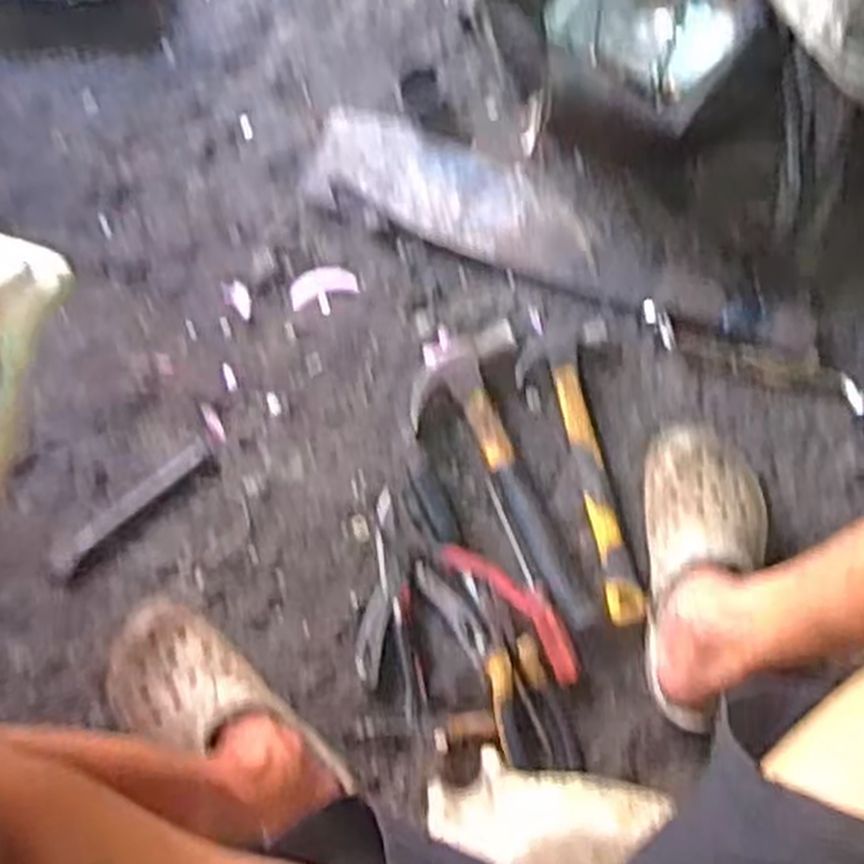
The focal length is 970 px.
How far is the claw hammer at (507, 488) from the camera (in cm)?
91.7
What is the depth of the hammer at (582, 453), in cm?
91.8
